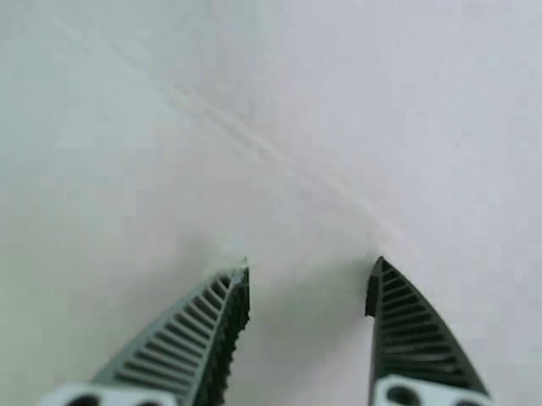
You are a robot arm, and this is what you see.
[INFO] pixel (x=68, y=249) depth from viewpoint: 15.8 cm.
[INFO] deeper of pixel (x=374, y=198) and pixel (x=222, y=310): Pixel (x=374, y=198).
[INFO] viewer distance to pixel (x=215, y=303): 11.0 cm.
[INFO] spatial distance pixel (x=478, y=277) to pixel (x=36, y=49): 19.5 cm.
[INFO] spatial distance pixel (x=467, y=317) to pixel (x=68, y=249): 16.0 cm.
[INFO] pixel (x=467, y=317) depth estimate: 14.5 cm.
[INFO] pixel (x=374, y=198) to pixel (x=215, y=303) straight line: 7.5 cm.
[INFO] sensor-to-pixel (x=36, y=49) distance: 15.4 cm.
